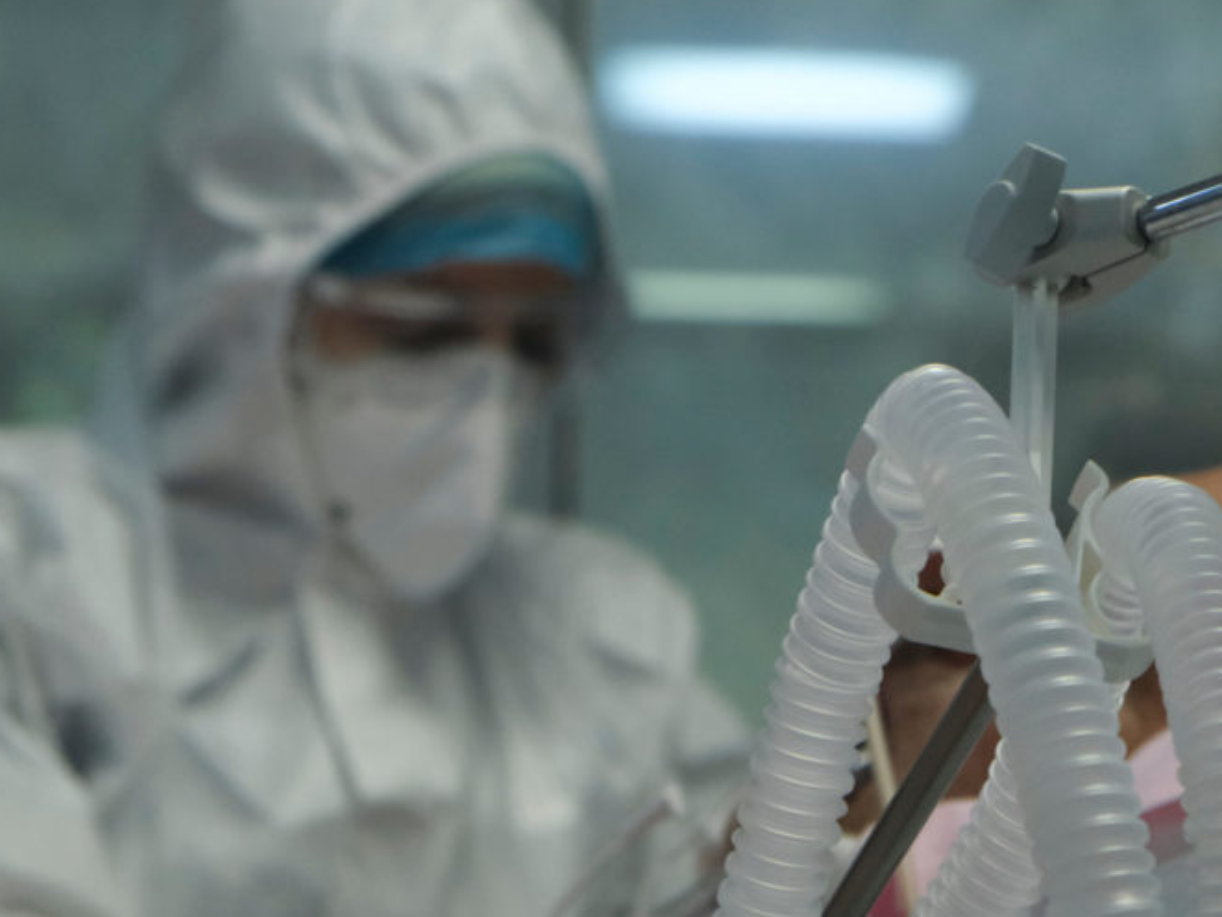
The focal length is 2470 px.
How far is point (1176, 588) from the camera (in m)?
0.58
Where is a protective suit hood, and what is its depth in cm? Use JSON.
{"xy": [311, 163], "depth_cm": 129.2}
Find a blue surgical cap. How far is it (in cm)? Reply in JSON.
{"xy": [479, 222], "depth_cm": 131.9}
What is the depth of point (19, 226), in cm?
155.4
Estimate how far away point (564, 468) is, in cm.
161.4
